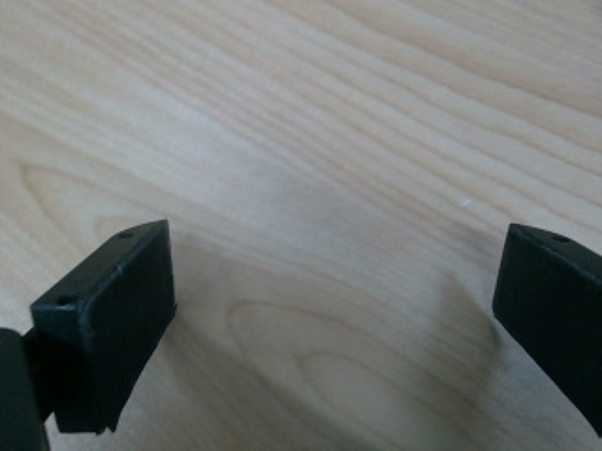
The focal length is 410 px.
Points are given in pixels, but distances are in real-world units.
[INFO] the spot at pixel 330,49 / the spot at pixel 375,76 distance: 1.9 centimetres
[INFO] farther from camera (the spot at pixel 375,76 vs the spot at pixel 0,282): the spot at pixel 375,76
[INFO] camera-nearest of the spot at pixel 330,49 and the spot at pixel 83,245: the spot at pixel 83,245
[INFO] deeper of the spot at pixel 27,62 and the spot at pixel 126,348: the spot at pixel 27,62
